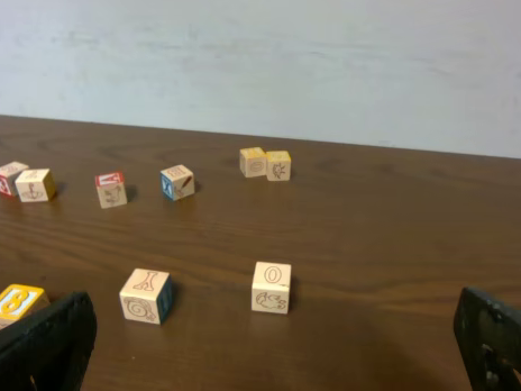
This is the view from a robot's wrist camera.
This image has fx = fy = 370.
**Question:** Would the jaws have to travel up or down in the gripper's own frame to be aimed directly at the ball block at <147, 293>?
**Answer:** down

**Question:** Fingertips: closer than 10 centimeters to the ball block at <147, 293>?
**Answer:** no

